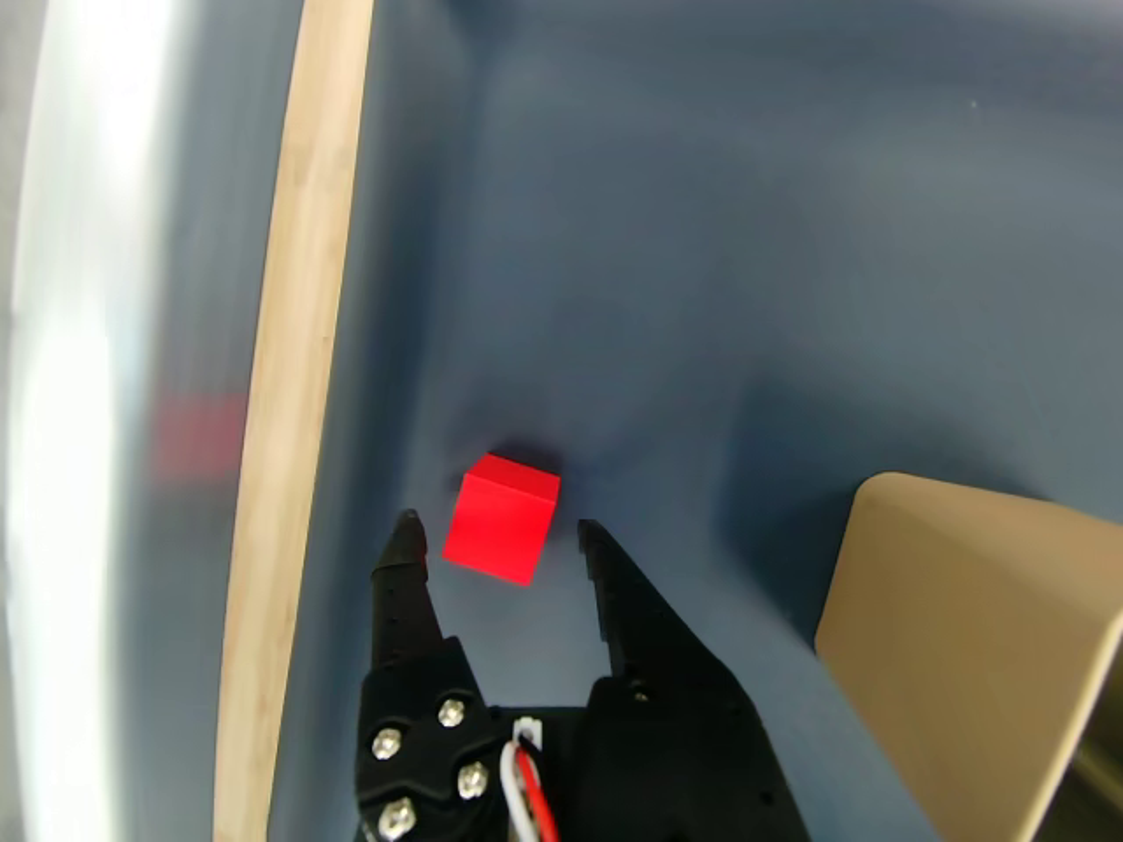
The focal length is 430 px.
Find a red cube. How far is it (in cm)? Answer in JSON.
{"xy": [502, 520], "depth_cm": 13.2}
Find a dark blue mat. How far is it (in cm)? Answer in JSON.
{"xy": [790, 228], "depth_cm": 13.7}
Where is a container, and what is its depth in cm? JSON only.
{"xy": [983, 649], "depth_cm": 9.2}
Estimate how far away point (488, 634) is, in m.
0.171
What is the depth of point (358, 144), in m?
0.144
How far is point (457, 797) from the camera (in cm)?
6.8
